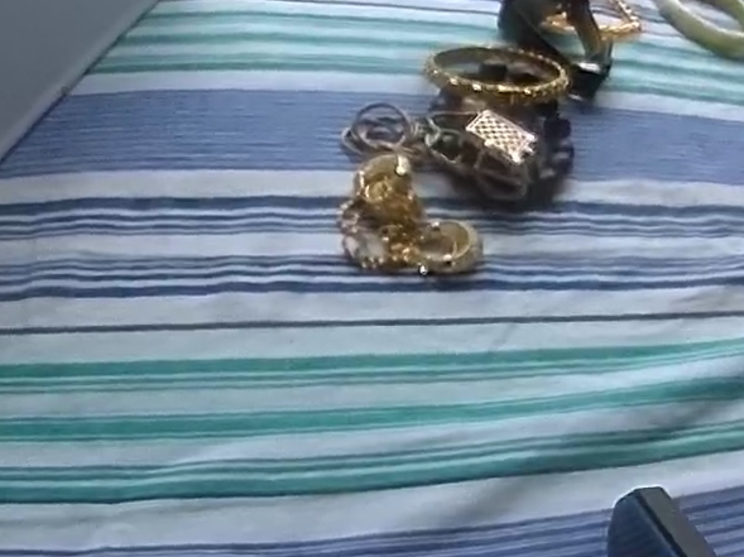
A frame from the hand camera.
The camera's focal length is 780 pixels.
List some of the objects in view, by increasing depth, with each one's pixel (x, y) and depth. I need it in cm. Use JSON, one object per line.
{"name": "gold jewelry", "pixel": [384, 226], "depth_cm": 29.3}
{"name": "gold jewelry", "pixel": [543, 80], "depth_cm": 33.8}

